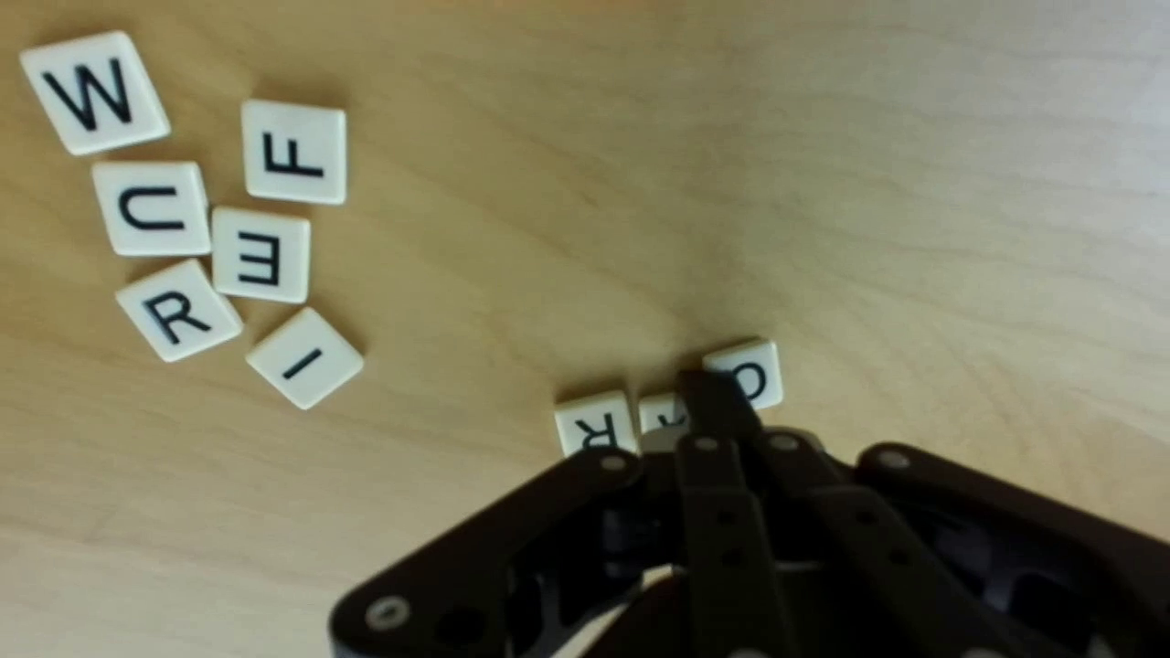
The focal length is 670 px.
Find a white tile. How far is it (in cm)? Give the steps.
Pixel: (87, 71)
Edges: (47, 114), (144, 71)
Apparent size = √((144 − 47)² + (114 − 71)²) = 106 px
Physical size ≈ 2.0 cm
Distance = focal length × physical size / apparent size = 670 × 2.0 / 106 = 12.6 cm
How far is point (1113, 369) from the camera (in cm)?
19.1
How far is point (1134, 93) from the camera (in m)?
0.16
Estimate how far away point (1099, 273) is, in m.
0.18
